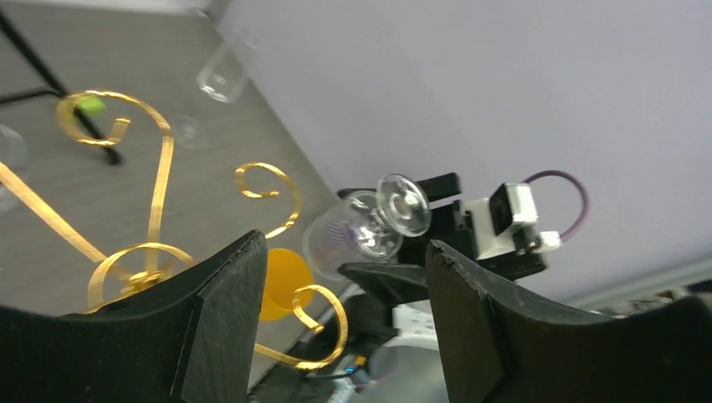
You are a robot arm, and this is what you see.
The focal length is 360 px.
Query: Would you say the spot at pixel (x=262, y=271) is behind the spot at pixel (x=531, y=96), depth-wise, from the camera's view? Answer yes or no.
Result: no
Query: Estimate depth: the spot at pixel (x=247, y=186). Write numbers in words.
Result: seventy-one centimetres
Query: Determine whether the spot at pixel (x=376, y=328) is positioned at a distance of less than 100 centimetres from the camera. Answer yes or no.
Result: yes
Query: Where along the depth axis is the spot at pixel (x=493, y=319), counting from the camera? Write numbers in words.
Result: eight centimetres
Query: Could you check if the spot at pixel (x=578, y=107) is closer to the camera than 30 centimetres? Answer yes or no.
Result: no
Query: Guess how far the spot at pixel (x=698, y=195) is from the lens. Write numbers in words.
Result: sixty centimetres
